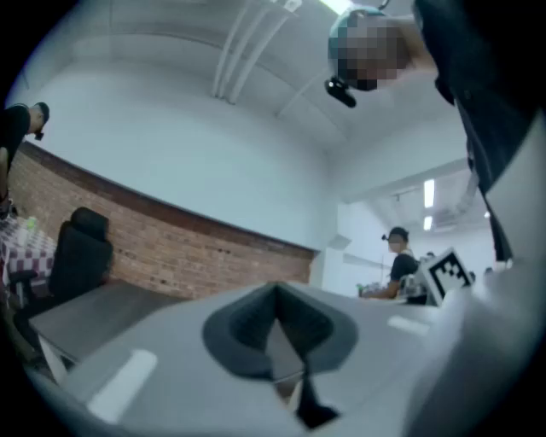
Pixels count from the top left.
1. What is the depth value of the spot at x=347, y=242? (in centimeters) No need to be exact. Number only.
153
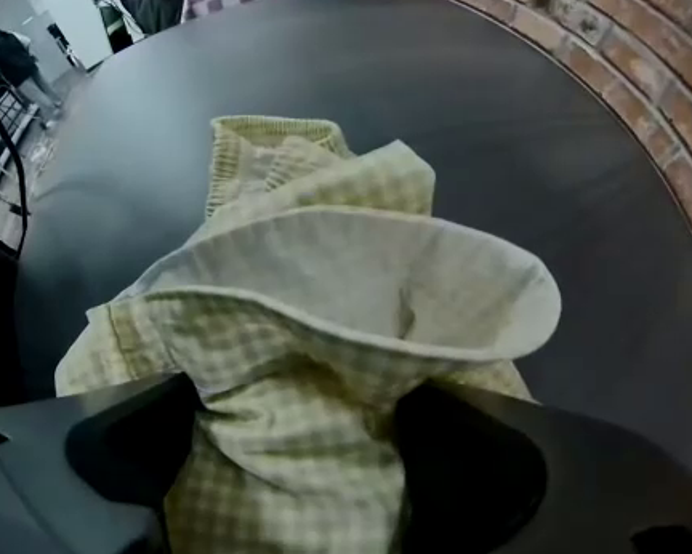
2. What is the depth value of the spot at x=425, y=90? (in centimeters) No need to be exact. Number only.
19
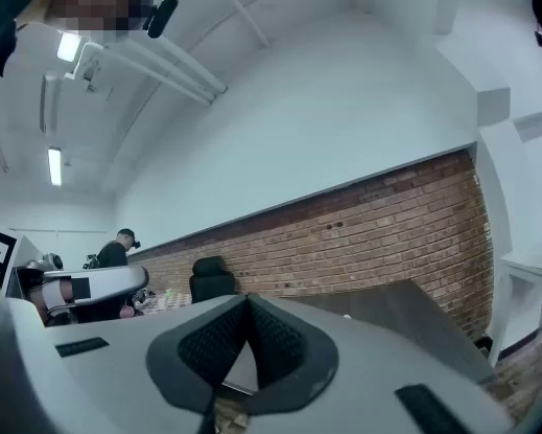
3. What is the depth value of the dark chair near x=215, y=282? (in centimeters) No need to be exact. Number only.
122
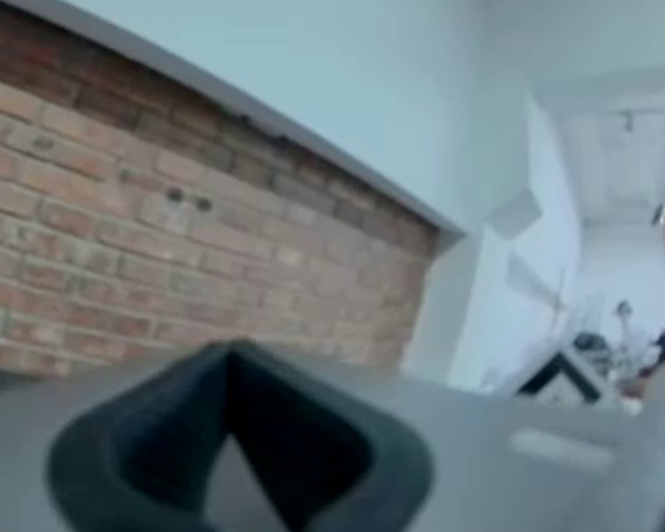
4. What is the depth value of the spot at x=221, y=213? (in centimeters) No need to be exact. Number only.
66
